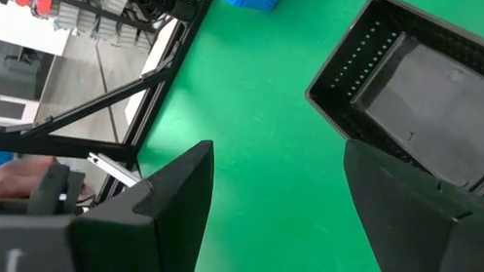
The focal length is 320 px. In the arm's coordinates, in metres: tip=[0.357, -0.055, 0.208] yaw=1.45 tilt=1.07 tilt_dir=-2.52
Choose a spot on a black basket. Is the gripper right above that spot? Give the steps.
Black basket: pixel (426, 92)
Going straight down, the gripper lands at: (479, 184)
Gap right in the image ≈ -0.024 m
Gap up in the image ≈ 0.080 m
Image right, in the arm's axes = (cos(yaw), sin(yaw)) = (cos(1.45), sin(1.45)) = (0.121, 0.993)
Image up, in the arm's axes = (-sin(yaw), cos(yaw)) = (-0.993, 0.121)
Move = gap right × image right + gap up × image up = -0.024 × (0.121, 0.993) + 0.080 × (-0.993, 0.121) = (-0.082, -0.014) m
Target = tip + move = (0.357, -0.055) + (-0.082, -0.014) = (0.275, -0.069) m
Length of the move = √((-0.082)² + (-0.014)²) = 0.083 m
Lined up (within 0.02 m)? 0.083 ≥ 0.02, so no
